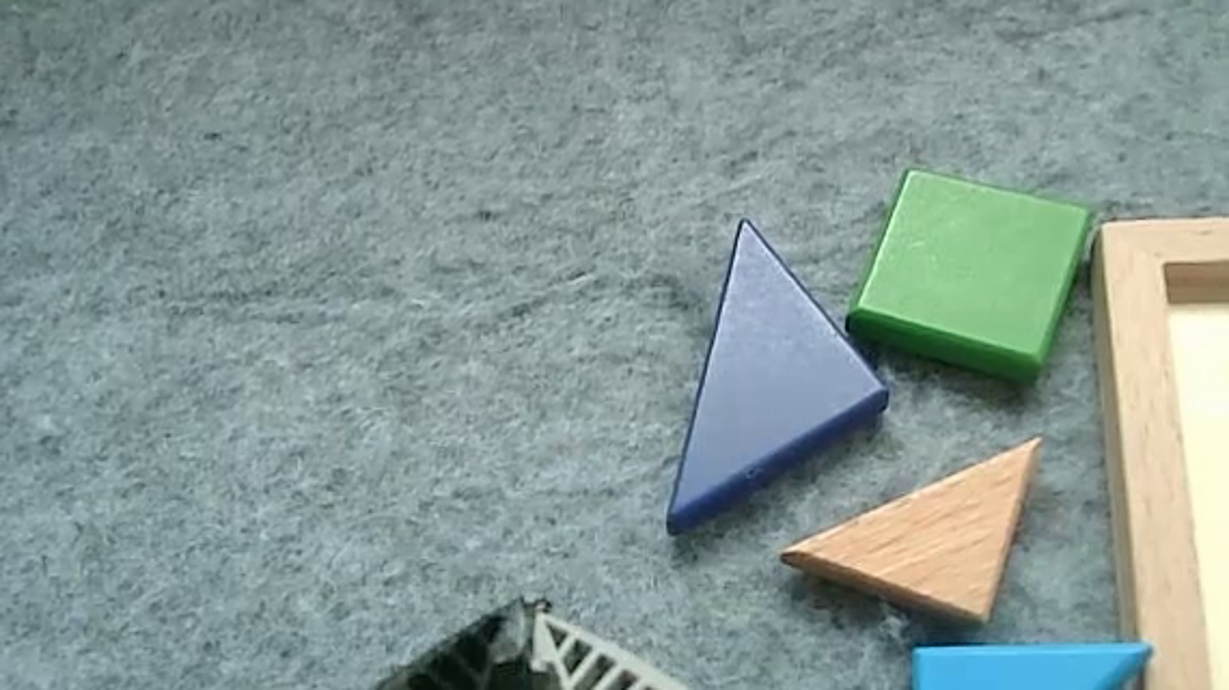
the green square physical width (mm):
34
point-to-point distance the green square seen at (967,268)–the bare-wood triangle seen at (941,540) (mm):
52
